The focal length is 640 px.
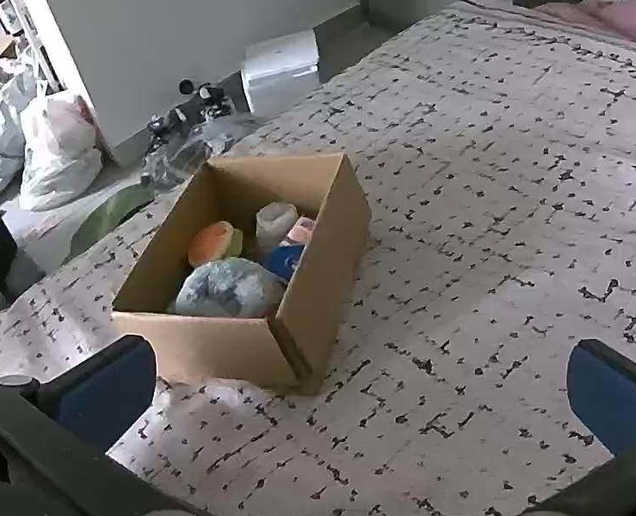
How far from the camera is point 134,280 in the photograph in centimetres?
51.8

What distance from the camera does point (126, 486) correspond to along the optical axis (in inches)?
2.59

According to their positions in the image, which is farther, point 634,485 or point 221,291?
point 221,291

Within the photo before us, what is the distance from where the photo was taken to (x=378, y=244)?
0.600 metres

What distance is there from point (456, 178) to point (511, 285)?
167 mm

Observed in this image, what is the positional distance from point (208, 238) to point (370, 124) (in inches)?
10.48

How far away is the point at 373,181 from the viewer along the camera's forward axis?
2.188 feet

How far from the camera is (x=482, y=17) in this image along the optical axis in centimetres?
83.8

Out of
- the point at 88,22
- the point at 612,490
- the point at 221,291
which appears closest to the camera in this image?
the point at 612,490

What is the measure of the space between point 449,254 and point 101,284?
35.5cm

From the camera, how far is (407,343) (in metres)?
0.500

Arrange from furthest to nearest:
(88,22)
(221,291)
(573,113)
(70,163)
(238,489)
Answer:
(70,163), (88,22), (573,113), (221,291), (238,489)

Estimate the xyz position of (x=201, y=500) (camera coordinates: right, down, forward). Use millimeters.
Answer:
(-88, 182, 453)

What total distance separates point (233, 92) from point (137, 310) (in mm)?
1290

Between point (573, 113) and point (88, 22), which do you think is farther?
point (88, 22)

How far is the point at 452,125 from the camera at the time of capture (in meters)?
0.698

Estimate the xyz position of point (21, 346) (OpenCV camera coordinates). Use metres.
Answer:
(-0.304, 0.096, 0.610)

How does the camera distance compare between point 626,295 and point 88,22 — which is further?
point 88,22

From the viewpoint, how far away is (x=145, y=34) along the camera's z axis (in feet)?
5.080

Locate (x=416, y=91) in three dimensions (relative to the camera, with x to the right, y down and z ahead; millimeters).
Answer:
(119, -201, 757)

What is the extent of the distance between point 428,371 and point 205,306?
179 millimetres

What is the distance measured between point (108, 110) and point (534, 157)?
1266 mm

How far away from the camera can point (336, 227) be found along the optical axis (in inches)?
20.78
